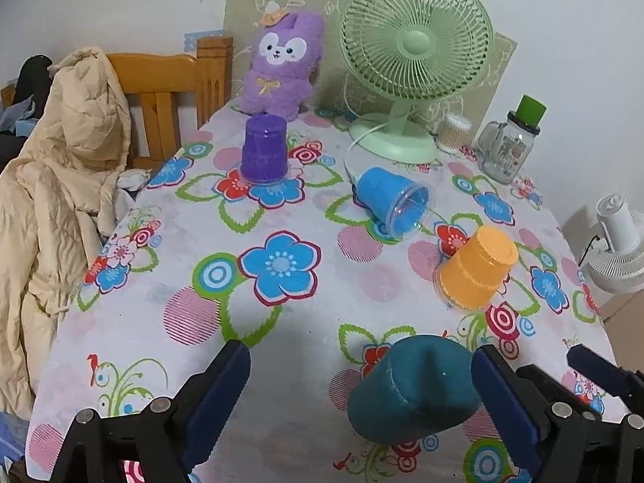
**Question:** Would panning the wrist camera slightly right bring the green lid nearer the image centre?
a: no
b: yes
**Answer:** b: yes

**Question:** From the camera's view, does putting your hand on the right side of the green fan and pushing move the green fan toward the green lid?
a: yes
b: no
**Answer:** b: no

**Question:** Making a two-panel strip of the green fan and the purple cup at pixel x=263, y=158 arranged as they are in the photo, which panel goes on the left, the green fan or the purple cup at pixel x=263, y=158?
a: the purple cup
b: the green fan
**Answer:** a: the purple cup

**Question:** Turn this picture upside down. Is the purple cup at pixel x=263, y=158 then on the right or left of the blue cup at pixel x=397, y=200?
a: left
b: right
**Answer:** b: right

